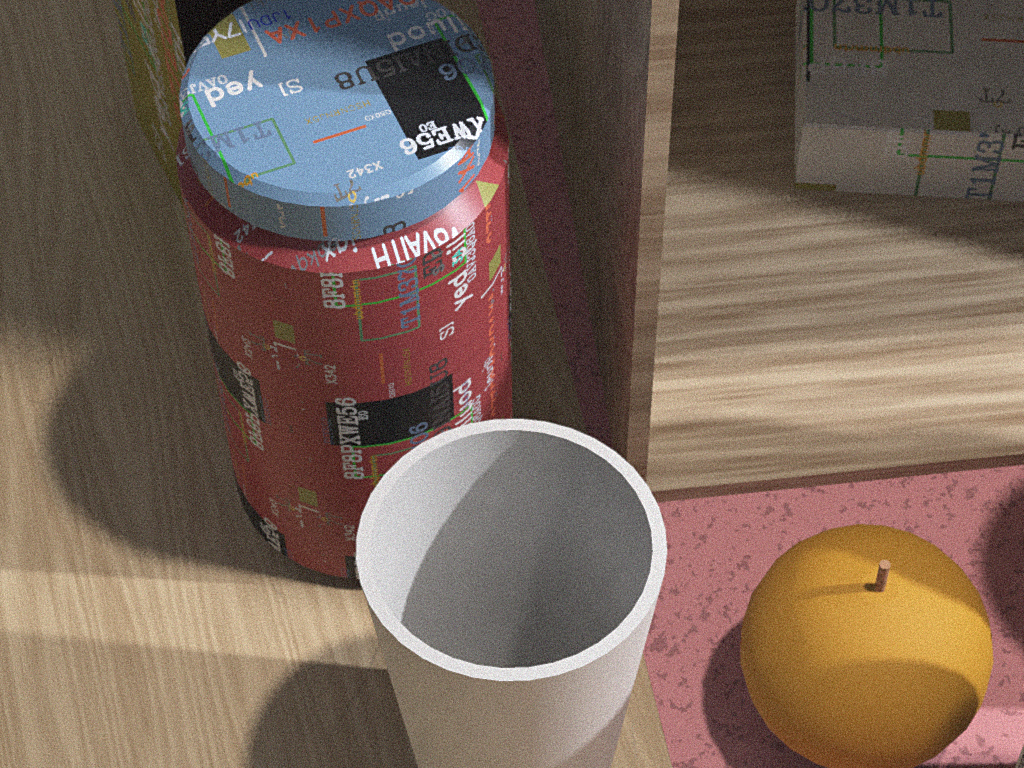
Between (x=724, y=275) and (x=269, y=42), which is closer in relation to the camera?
(x=269, y=42)

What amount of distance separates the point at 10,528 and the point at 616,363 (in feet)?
0.547

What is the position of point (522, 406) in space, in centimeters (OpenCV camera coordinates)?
(0.3, 0.6, 62.1)

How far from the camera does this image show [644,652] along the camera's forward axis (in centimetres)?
57.3

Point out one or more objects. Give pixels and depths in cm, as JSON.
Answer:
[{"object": "jar", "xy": [345, 249], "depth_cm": 48.1}]

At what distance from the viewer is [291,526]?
0.570 meters

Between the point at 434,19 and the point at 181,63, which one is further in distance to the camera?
the point at 181,63

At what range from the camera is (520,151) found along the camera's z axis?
67.8 cm

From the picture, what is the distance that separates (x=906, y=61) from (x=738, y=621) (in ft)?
0.590

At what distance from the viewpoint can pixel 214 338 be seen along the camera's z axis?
1.746 feet

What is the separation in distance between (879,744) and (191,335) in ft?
0.761

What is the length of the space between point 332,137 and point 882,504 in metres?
0.202

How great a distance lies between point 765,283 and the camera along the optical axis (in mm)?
639

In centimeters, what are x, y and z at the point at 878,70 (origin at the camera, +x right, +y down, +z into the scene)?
(10.6, -9.0, 65.0)

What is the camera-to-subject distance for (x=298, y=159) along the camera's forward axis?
0.474 meters

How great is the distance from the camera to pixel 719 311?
63.3 cm

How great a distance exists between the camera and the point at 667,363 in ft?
2.040

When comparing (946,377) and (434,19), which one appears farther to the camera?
(946,377)
